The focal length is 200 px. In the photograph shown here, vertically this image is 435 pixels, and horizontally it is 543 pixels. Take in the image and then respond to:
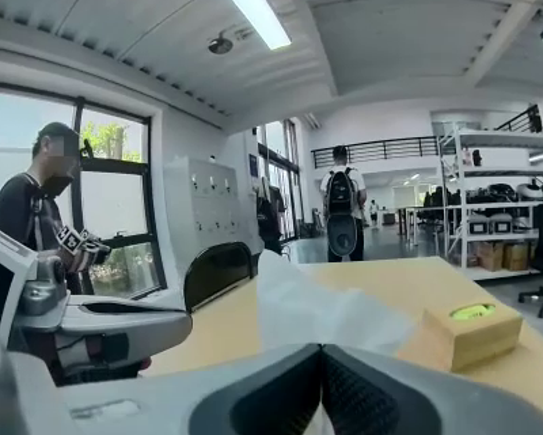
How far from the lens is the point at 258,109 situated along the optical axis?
9.758 ft

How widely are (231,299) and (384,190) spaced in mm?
4979

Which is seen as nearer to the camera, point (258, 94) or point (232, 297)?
point (232, 297)

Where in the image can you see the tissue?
(303,307)

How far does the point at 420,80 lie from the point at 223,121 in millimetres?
2867

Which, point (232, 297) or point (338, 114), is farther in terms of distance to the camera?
point (338, 114)

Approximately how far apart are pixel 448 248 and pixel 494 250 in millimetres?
577

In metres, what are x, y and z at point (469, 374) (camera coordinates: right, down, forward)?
(0.293, 0.243, 0.165)

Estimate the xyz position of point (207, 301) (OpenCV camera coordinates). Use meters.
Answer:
(-0.256, 0.310, 0.755)

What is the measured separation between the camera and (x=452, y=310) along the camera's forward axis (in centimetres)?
24.6

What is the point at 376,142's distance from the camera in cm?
436.4

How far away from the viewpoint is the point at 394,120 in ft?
13.673

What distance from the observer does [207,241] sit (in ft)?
7.389

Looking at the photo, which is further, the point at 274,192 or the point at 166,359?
the point at 274,192

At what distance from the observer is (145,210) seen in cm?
238.6

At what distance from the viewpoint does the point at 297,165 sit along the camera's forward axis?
5.237m

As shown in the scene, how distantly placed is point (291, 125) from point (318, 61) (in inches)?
123.46

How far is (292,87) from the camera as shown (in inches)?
102.37
